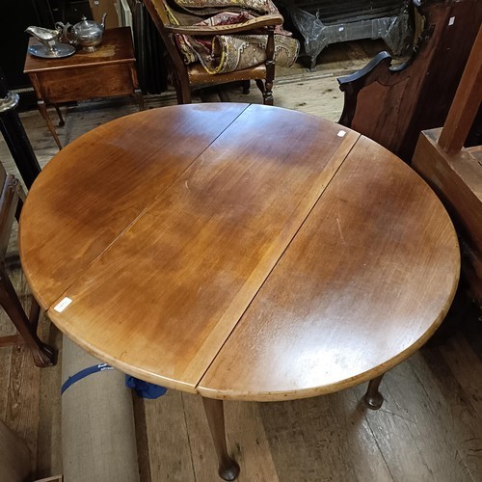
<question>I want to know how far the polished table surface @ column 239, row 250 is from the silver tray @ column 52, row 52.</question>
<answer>1.69 meters.</answer>
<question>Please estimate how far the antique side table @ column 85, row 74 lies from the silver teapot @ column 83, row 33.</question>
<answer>0.20 meters.</answer>
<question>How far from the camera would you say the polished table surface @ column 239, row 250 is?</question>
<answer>2.08 meters.</answer>
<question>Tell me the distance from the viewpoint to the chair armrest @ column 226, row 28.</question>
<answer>3.21 meters.</answer>
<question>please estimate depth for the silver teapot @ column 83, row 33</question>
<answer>3.19 meters.</answer>
